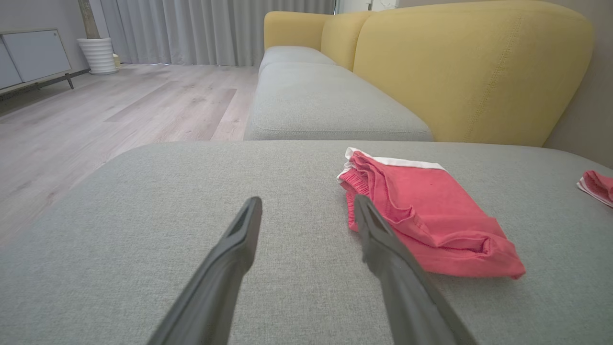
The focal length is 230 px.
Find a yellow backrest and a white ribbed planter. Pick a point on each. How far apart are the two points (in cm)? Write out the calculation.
Yellow backrest: at (480, 63), depth ≈ 57.9 cm
White ribbed planter: at (96, 47), depth ≈ 240.4 cm
Difference across the image ≈ 295.5 cm
Depth difference = 240.4 - 57.9 = 182.5 cm
Distance = √(difference across the image² + depth difference²) = √(295.5² + 182.5²) = 347.3 cm
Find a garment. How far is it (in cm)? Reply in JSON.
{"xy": [454, 238], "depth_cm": 19.7}
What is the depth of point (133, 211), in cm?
27.6
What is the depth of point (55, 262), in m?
0.216
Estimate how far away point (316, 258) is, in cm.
22.9
